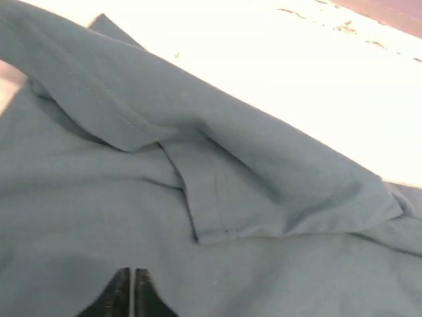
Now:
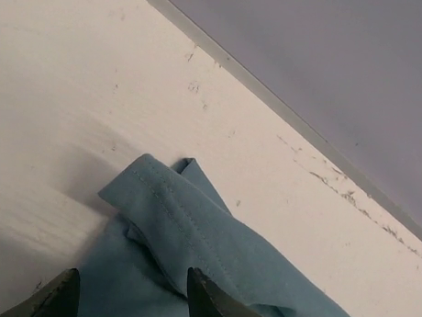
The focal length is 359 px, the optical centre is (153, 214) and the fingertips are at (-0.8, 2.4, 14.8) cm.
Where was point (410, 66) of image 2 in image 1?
out of view
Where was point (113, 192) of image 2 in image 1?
out of view
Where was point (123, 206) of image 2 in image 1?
[3, 54]
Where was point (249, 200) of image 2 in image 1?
[189, 48]
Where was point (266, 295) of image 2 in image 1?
[163, 109]
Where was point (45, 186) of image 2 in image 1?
out of view
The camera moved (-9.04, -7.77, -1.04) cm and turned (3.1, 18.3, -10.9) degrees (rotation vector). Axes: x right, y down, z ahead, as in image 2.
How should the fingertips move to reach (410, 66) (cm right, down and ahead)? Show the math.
Same point in image 1: out of view, so can't triangulate
Estimated depth ≈ 20.3 cm
Right of the camera ≈ 14.8 cm
Down from the camera ≈ -8.5 cm
Offset = (right, down, depth) - fingertips = (14.8, -8.5, 20.3) - (-0.8, 2.4, 14.8) = (15.6, -10.9, 5.5) cm
If I closed now, would that point be between the fingertips? no
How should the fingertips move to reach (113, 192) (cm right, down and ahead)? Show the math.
Same point in image 1: out of view, so can't triangulate
Estimated depth ≈ 14.8 cm
Right of the camera = (x - centre x) · depth / focal length = (113 - 153) · 14.8 / 359 = -1.6 cm
Down from the camera = (y - centre y) · depth / focal length = (192 - 214) · 14.8 / 359 = -0.9 cm
Offset = (right, down, depth) - fingertips = (-1.6, -0.9, 14.8) - (-0.8, 2.4, 14.8) = (-0.8, -3.3, 0.0) cm
If I closed now, would that point be between the fingertips? no
